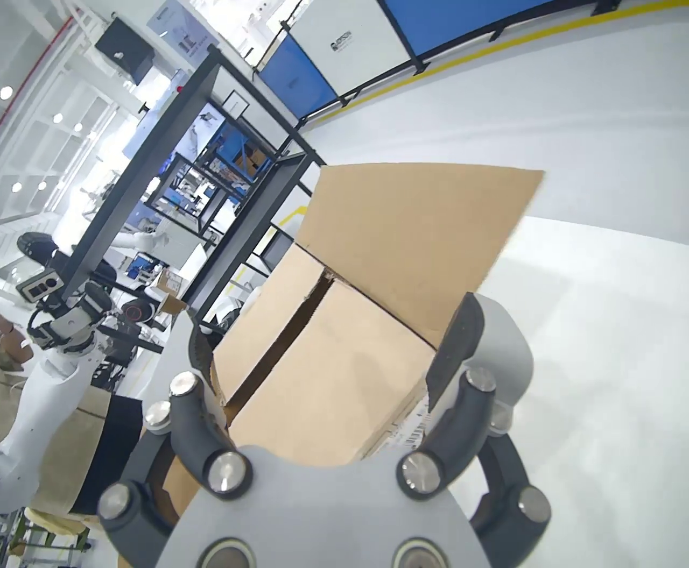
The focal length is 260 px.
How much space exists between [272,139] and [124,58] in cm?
205.3

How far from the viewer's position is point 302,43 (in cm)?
270.5

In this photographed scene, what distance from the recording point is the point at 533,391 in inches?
9.83

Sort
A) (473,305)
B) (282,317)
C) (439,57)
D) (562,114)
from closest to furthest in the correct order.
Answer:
(473,305), (282,317), (562,114), (439,57)

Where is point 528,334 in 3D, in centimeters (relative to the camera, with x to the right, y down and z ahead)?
(19.7, 5.4, 27.3)

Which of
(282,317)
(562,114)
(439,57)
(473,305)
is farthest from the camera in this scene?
(439,57)

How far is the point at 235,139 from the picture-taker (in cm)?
348.1

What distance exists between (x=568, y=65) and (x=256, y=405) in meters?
1.928

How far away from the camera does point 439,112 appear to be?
5.529 feet

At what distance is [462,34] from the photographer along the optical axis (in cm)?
181.7

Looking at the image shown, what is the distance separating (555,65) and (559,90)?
9.98 inches

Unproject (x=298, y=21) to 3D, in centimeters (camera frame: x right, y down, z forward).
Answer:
(-46.2, -272.5, 248.7)

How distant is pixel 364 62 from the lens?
8.190 feet

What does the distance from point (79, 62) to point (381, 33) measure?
479.0 cm

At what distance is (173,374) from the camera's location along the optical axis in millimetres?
83

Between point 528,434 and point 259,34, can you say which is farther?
point 259,34

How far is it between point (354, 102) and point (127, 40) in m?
2.957

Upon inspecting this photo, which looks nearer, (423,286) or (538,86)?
(423,286)

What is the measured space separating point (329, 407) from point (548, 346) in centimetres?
22.7

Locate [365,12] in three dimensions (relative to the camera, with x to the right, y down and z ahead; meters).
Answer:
(0.194, -2.342, 2.056)

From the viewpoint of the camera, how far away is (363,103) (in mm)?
2810

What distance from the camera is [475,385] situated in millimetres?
67

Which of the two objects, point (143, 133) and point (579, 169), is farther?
point (143, 133)
